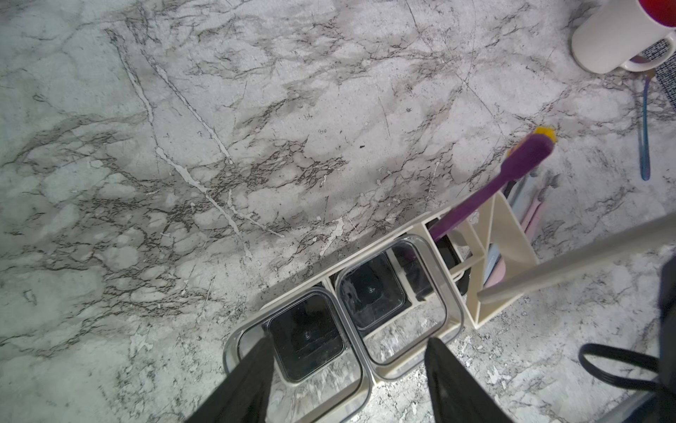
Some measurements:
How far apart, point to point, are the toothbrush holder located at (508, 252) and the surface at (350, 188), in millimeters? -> It comes to 167 mm.
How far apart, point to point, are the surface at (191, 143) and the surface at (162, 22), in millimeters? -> It comes to 150 mm.
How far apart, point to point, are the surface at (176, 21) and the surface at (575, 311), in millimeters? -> It comes to 600 mm.
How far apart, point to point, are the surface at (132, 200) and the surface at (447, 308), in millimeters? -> It comes to 320 mm.
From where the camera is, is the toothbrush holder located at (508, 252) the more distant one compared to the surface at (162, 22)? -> nope
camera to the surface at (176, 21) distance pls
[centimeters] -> Approximately 28.8 cm.
